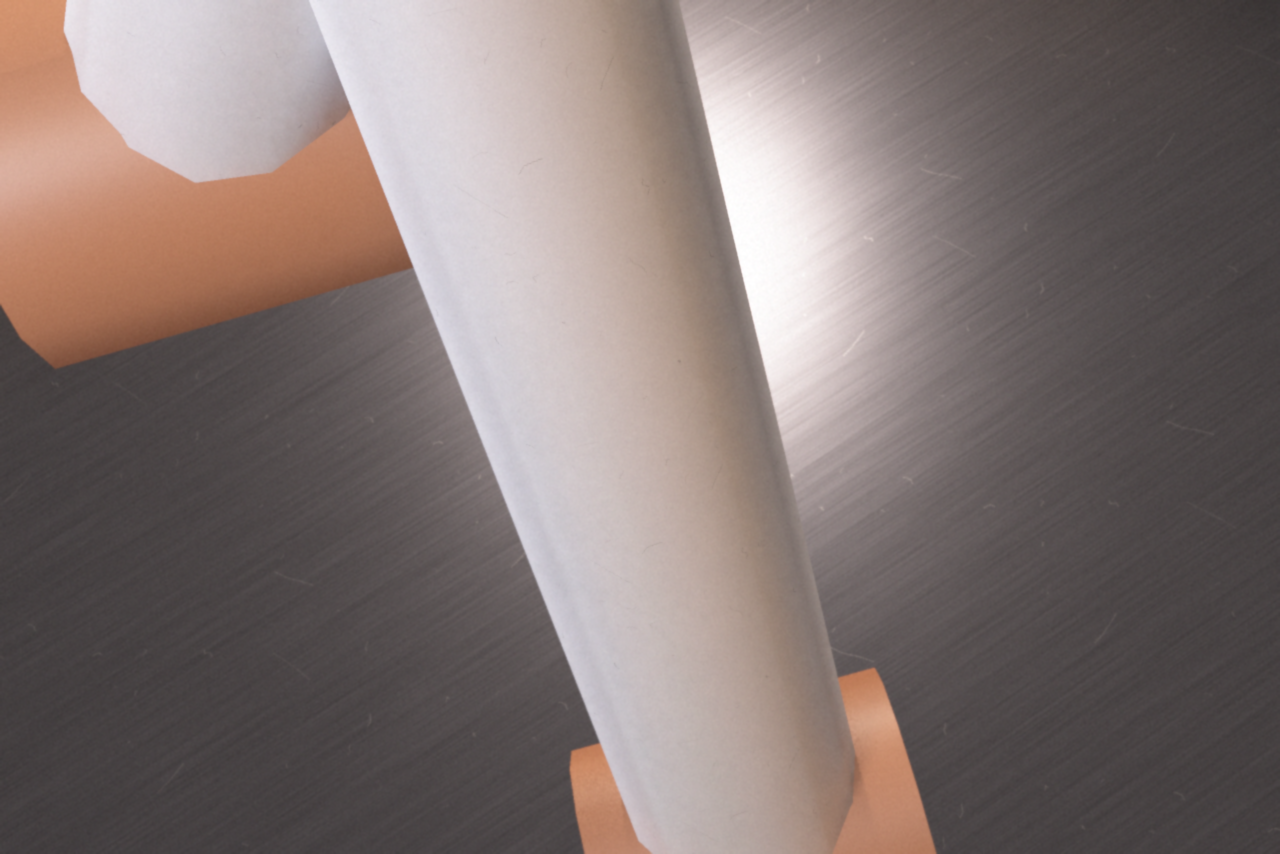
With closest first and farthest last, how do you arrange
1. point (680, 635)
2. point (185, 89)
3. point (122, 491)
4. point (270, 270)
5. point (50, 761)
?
point (185, 89) → point (270, 270) → point (680, 635) → point (50, 761) → point (122, 491)

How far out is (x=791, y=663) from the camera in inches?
23.04

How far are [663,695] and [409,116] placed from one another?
0.206 metres

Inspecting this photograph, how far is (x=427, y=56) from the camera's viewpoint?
413 millimetres

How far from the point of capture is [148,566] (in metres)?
1.031

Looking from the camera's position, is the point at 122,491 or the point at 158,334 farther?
the point at 122,491

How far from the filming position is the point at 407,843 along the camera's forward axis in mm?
931

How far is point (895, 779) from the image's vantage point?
65.7 centimetres

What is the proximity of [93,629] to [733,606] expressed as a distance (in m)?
0.554

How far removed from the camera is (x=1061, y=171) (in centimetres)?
106.3

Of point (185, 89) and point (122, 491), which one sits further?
point (122, 491)

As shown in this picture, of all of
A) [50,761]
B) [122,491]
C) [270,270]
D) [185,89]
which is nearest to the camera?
[185,89]

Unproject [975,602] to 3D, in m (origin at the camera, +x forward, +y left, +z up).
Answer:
(0.946, -0.154, -0.081)

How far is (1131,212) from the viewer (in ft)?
3.422

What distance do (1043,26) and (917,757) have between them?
42.8 centimetres

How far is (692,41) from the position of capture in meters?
1.152

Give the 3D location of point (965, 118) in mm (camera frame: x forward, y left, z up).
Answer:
(1092, -173, 164)

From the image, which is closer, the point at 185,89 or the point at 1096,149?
the point at 185,89

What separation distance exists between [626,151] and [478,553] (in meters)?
0.580

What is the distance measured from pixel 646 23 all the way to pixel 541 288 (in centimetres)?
6.5

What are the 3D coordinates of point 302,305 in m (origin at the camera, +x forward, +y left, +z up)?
(1.101, 0.181, 0.065)

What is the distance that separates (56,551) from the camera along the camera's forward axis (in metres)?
1.045

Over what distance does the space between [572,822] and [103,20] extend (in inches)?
21.42
